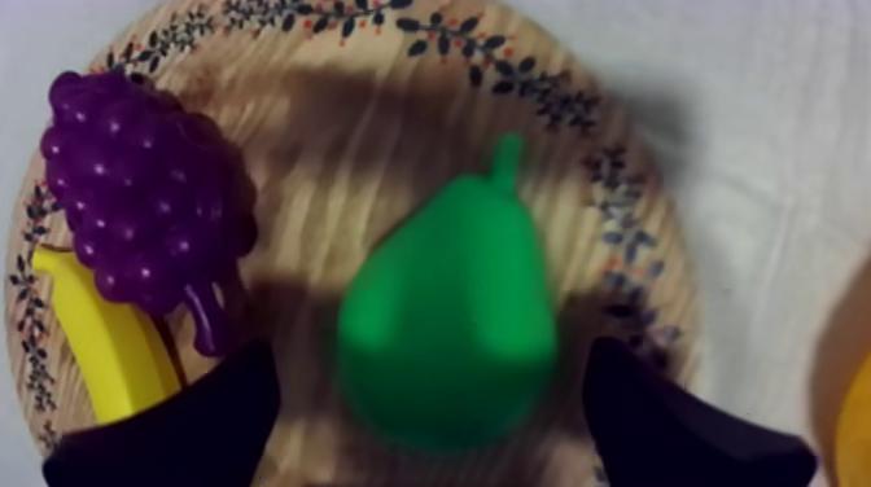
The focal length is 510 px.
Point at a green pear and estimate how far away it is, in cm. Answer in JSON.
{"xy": [454, 324], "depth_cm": 12.1}
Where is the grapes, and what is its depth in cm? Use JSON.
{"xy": [143, 207], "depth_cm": 13.2}
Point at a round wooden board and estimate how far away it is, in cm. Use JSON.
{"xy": [350, 115], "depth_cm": 17.3}
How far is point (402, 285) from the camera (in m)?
0.124
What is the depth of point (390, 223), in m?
0.174
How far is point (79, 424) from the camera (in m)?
0.178
